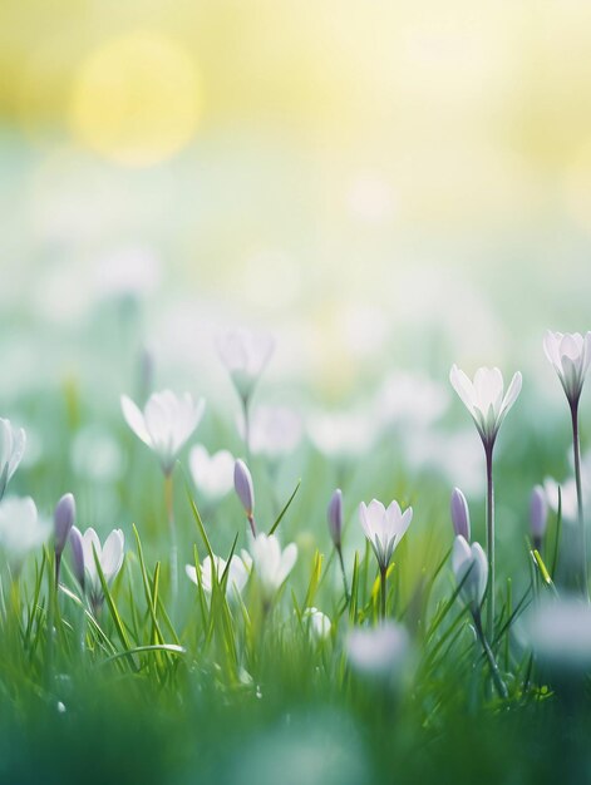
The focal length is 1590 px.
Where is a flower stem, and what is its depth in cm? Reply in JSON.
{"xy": [489, 538], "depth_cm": 73.3}
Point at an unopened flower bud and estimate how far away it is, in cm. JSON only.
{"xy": [538, 516], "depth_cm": 81.3}
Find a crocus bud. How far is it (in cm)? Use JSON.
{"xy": [469, 571], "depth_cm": 71.6}
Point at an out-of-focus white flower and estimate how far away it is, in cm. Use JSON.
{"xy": [165, 423], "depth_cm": 82.0}
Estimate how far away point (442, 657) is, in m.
0.744
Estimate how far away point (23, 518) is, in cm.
77.0
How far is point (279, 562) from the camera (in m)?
0.744
